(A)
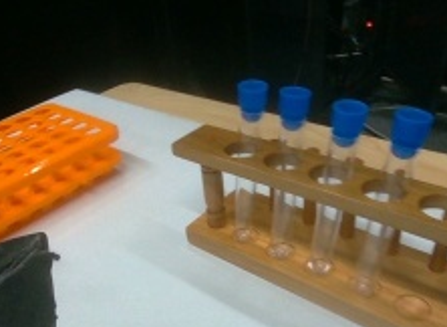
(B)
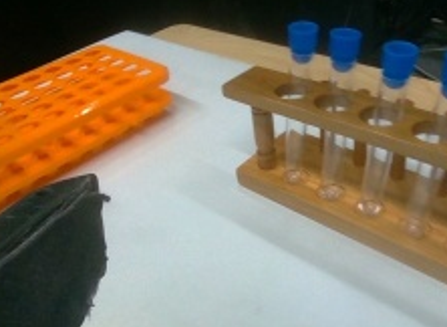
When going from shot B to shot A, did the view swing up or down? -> Up.
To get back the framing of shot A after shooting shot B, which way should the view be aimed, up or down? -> Up.
